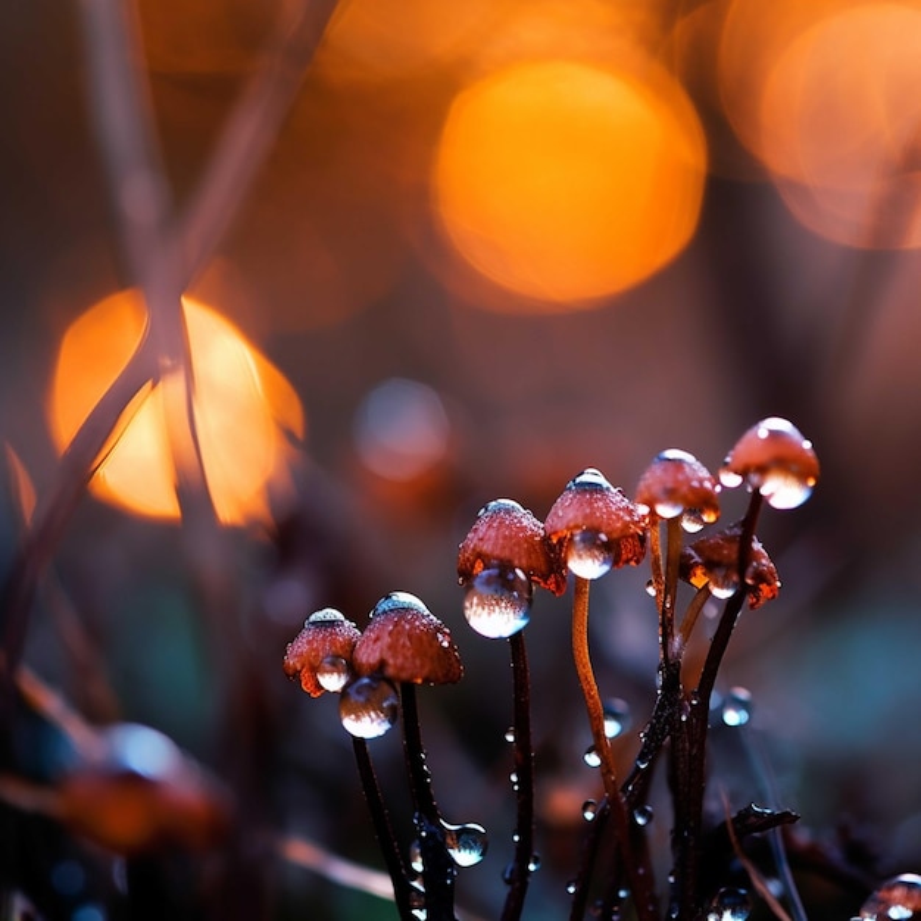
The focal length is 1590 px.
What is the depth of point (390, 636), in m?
0.064
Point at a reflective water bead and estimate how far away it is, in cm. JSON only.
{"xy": [498, 602], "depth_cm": 6.4}
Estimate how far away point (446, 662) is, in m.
0.064
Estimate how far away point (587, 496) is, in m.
0.064
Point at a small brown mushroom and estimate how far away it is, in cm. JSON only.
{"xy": [406, 643], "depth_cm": 6.4}
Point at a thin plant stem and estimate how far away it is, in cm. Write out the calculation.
Position in the image: (698, 734)
Opposite edges: (677, 917), (754, 490)
Size in the image = √((754 − 677)² + (917 − 490)²) = 434 px
Real size ≈ 1.9 cm
Depth = focal length × real size / size in the image = 1590 × 1.9 / 434 = 7.0 cm
